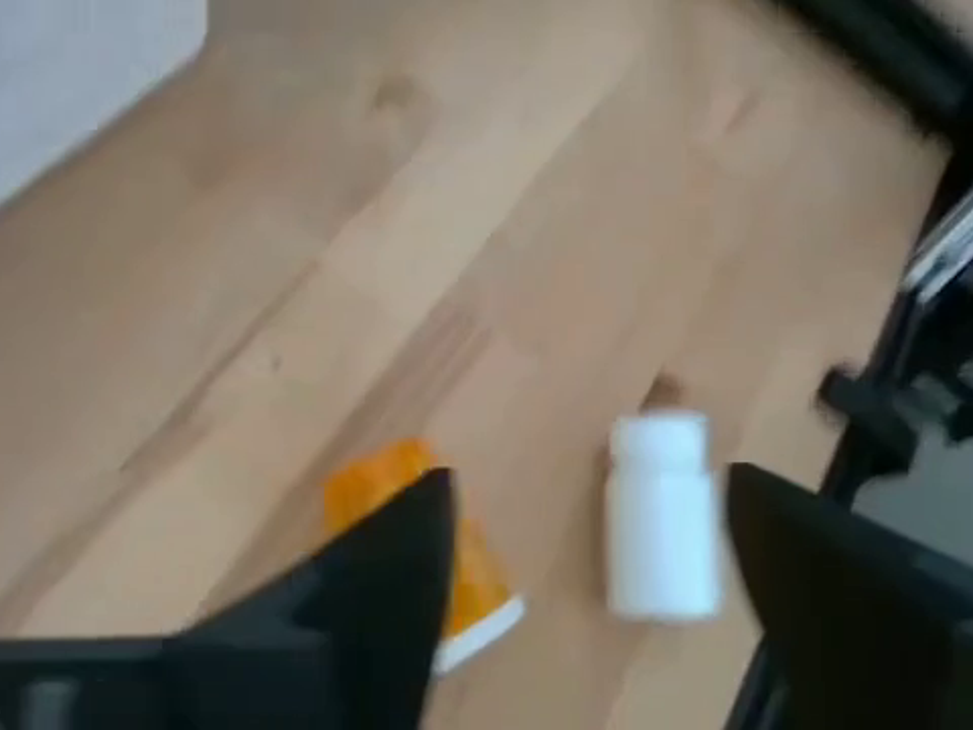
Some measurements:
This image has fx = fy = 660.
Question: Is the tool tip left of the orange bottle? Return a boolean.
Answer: false

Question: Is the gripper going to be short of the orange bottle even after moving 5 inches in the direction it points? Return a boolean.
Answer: false

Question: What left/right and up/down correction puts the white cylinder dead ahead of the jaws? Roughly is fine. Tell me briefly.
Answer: 2 inches right and 3 inches down.

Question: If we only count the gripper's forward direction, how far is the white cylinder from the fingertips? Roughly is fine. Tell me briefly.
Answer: Roughly 4 inches.

